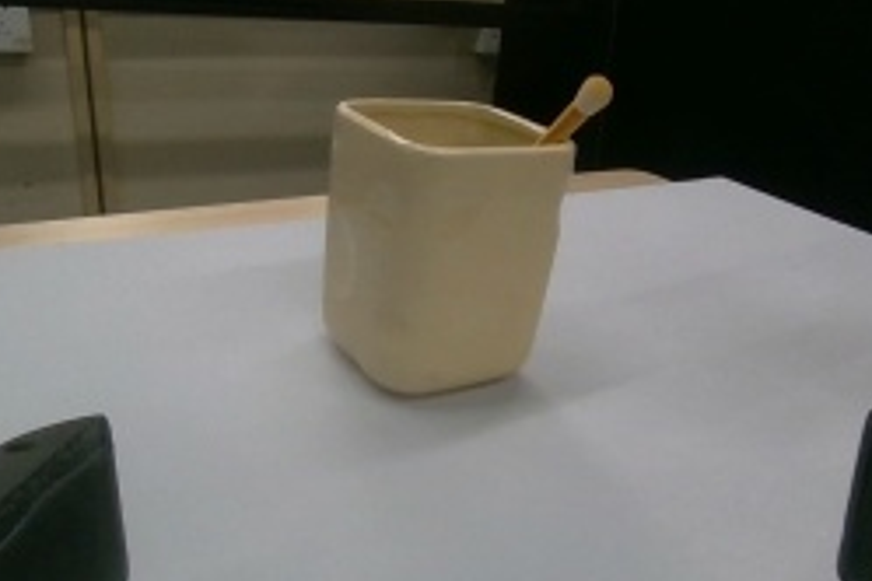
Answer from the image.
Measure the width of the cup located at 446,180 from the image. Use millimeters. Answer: 96
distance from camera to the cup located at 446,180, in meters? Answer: 0.277
